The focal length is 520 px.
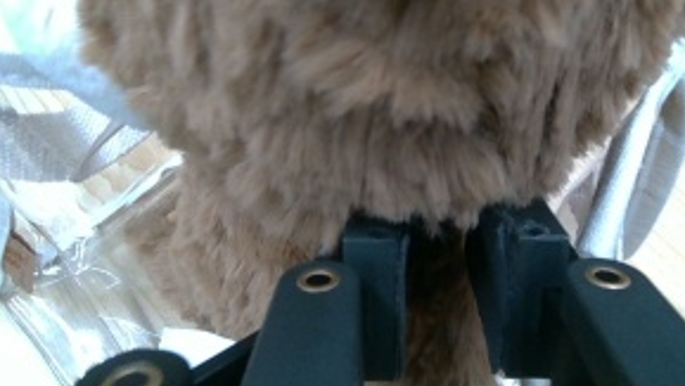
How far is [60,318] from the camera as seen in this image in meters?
0.277

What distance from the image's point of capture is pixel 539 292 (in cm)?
7.5

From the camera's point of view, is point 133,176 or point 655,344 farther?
point 133,176

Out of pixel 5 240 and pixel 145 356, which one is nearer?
pixel 145 356

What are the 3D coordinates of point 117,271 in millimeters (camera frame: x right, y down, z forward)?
(-119, 41, 290)

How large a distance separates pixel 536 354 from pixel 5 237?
24.9 centimetres

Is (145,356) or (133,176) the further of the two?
(133,176)

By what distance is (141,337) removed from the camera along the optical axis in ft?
0.898

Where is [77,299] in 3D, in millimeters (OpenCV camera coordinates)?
(-136, 54, 282)

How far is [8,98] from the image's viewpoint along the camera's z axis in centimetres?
34.4

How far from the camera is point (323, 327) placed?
6.3 cm

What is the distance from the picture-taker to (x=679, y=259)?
12.12 inches

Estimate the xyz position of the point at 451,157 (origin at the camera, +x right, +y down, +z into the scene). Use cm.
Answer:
(1.6, -0.5, 7.4)

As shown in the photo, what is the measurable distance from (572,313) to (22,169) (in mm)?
159

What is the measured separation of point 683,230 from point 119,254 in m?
0.344

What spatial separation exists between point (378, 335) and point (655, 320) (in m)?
0.038

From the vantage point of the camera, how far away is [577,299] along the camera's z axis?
2.55 inches

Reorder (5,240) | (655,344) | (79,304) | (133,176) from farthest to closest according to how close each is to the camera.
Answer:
(133,176) → (79,304) → (5,240) → (655,344)

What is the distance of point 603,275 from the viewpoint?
70mm

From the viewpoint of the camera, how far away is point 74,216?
0.304 metres

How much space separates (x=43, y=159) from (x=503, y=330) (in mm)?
148

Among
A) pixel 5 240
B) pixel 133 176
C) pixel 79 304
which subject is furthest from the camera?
pixel 133 176
